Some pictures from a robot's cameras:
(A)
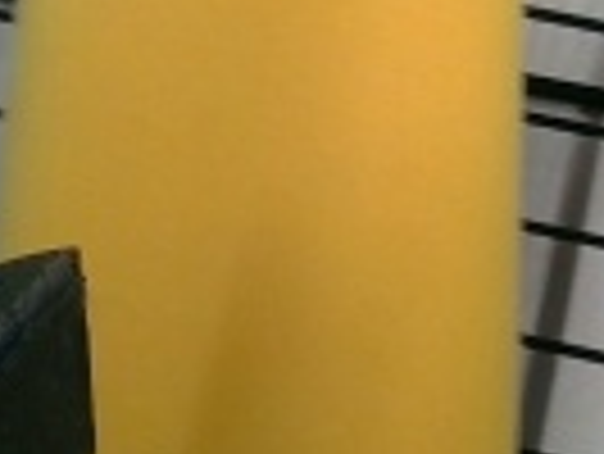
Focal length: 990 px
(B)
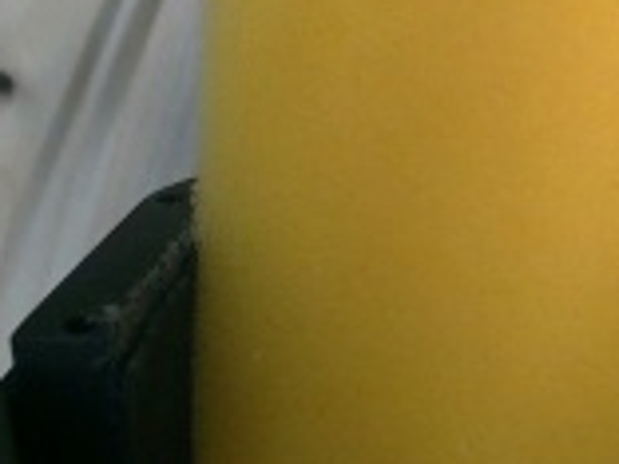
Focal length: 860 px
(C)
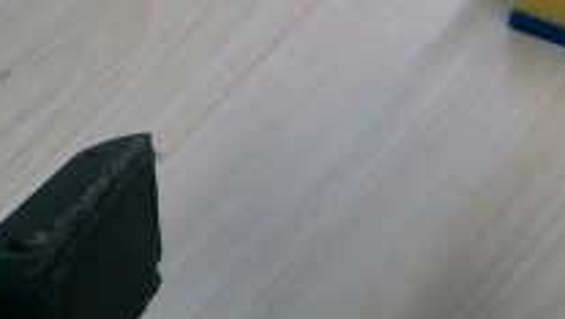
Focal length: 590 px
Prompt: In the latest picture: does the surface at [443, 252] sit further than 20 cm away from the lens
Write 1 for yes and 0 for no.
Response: 0

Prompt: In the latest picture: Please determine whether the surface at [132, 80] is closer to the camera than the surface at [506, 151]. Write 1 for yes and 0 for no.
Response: 0

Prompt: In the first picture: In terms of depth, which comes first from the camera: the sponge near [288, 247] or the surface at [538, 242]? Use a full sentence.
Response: Checking the sponge near [288, 247] against the surface at [538, 242], the one with less depth is the sponge near [288, 247].

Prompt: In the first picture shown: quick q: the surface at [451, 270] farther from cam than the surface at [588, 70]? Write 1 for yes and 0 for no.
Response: 0

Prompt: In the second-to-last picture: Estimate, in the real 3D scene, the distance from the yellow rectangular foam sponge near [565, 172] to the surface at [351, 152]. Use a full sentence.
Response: The yellow rectangular foam sponge near [565, 172] and the surface at [351, 152] are 1.8 cm apart.

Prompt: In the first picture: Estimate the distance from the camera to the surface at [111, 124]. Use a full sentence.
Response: Seen from the camera, the surface at [111, 124] lies at a depth of 13.2 cm.

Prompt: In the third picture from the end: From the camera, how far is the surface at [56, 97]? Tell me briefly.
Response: The depth at the surface at [56, 97] is 13.5 cm.

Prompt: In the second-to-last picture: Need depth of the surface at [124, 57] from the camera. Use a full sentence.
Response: From the look of it, the surface at [124, 57] is 16.2 cm from the camera.

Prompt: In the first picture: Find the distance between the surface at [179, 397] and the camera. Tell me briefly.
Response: The depth at the surface at [179, 397] is 12.3 cm.

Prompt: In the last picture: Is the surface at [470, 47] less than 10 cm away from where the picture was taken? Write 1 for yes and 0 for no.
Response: 0

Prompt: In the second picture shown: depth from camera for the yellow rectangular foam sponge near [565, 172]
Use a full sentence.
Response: The camera's distance to the yellow rectangular foam sponge near [565, 172] comes out to 6.8 cm.

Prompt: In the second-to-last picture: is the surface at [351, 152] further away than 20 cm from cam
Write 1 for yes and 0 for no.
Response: 0

